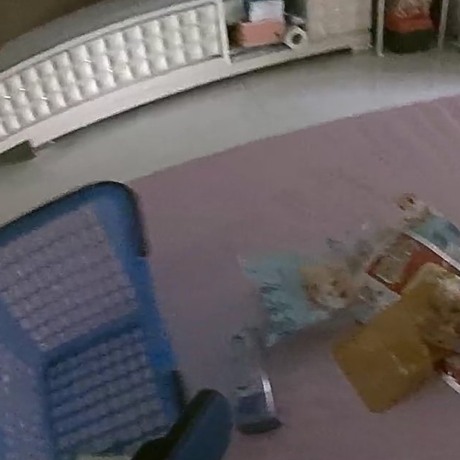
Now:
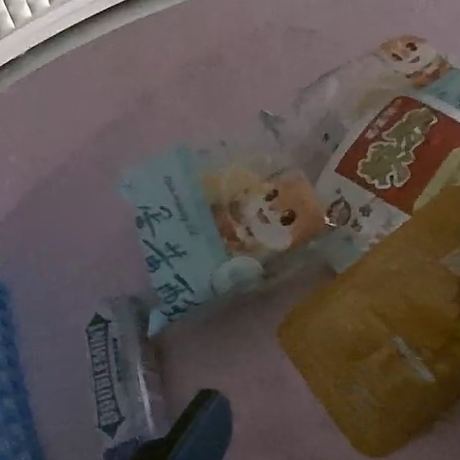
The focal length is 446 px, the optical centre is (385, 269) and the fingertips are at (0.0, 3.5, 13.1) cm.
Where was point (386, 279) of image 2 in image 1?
[387, 325]
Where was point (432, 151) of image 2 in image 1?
[414, 264]
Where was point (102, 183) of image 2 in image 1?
[227, 265]
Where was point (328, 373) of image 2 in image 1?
[356, 368]
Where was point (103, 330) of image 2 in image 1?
[240, 343]
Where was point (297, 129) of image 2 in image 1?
[348, 249]
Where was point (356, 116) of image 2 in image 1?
[377, 243]
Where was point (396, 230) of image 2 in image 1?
[394, 303]
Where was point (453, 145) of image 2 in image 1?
[425, 261]
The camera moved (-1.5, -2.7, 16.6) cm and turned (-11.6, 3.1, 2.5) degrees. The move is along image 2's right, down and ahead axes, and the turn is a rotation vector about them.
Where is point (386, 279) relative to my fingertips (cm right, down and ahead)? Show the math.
Same point in image 1: (387, 325)
Lens distortion: small
With the camera's turn undone = (387, 325) rotated by (11.6, -3.1, -2.5) degrees = (363, 235)
Shift in y = 235 − 279 = -44 px
Pixels from centre = 235 − 269 = -34 px
Depth = (focal length × move down − pixels from centre × move ahead) ÷ shift = (446 × (-2.7) − (-34) × 16.6) ÷ (-44) = (-1204.2 − (-564.4)) ÷ (-44) = -639.8 ÷ (-44) = 14.5 cm
Right of the camera = (x − centre x) × depth ÷ focal length = (386 − 385) × 14.5 ÷ 446 = 0.0 cm
Down from the camera = (y − centre y) × depth ÷ focal length = (279 − 269) × 14.5 ÷ 446 = 0.3 cm
From the fingertips = (right, down, depth) − fingertips = (0.0, 0.3, 14.5) − (0.0, 3.5, 13.1) = (0.0, -3.2, 1.4) cm
Between the fingers? no
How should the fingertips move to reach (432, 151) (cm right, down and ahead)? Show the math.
Same point in image 1: (414, 264)
Lens distortion: small
With the camera's turn undone = (414, 264) rotated by (11.6, -3.1, -2.5) degrees = (388, 172)
Shift in x = 388 − 432 = -44 px
Pixels from centre = 388 − 385 = 3 px
Depth = (focal length × move right − pixels from centre × move ahead) ÷ shift = (446 × (-1.5) − 3 × 16.6) ÷ (-44) = (-669 − 49.8) ÷ (-44) = -718.8 ÷ (-44) = 16.3 cm
Right of the camera = (x − centre x) × depth ÷ focal length = (432 − 385) × 16.3 ÷ 446 = 1.7 cm
Down from the camera = (y − centre y) × depth ÷ focal length = (151 − 269) × 16.3 ÷ 446 = -4.3 cm
From the fingertips = (right, down, depth) − fingertips = (1.7, -4.3, 16.3) − (0.0, 3.5, 13.1) = (1.7, -7.8, 3.2) cm
Between the fingers? no
